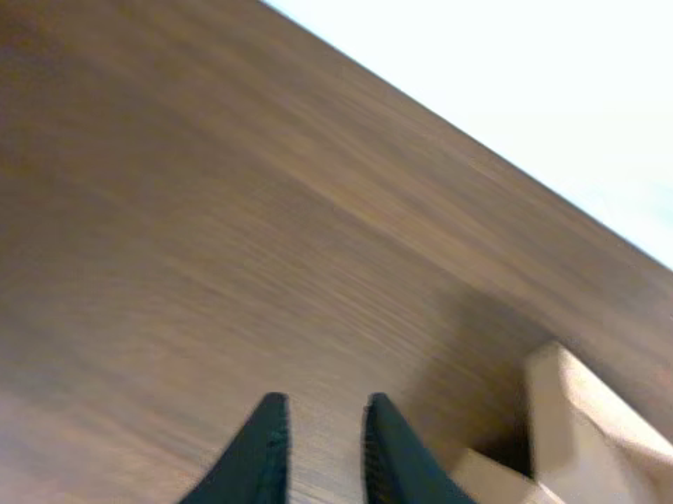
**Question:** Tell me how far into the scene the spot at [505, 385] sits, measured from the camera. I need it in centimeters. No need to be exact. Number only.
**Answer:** 48

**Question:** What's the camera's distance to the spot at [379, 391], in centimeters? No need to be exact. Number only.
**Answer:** 44

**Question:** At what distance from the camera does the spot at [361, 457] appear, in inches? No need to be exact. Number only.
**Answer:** 17

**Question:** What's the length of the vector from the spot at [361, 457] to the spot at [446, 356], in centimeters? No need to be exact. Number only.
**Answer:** 13

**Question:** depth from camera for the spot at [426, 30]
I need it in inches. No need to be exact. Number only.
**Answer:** 16

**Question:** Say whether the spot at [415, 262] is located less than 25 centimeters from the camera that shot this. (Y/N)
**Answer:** N

